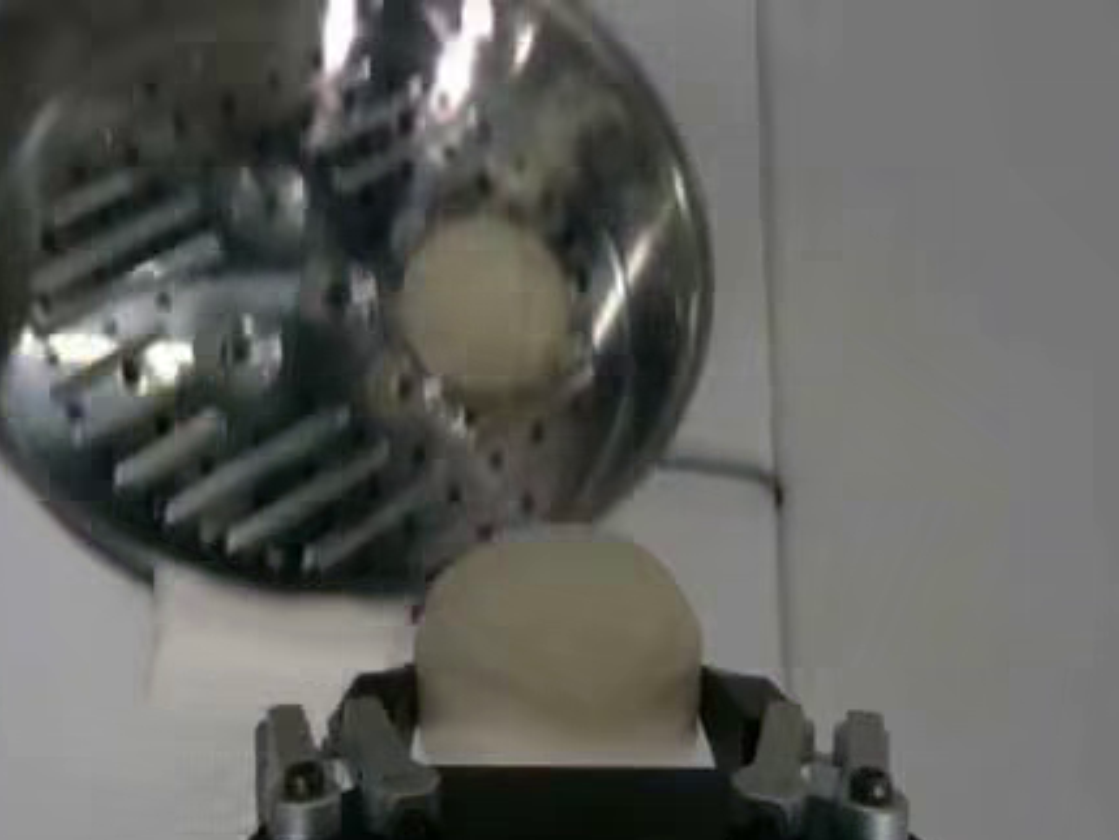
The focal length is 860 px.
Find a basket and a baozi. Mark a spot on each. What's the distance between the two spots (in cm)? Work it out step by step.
Basket: at (173, 238), depth ≈ 37.1 cm
Baozi: at (486, 303), depth ≈ 36.4 cm
Offset across the image ≈ 14.0 cm
Depth offset = 37.1 − 36.4 = 0.7 cm
Total distance = √(offset across the image² + depth offset²) = √(14.0² + 0.7²) = 14.0 cm
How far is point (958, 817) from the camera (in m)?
0.411
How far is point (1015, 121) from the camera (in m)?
0.438
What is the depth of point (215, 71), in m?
0.383
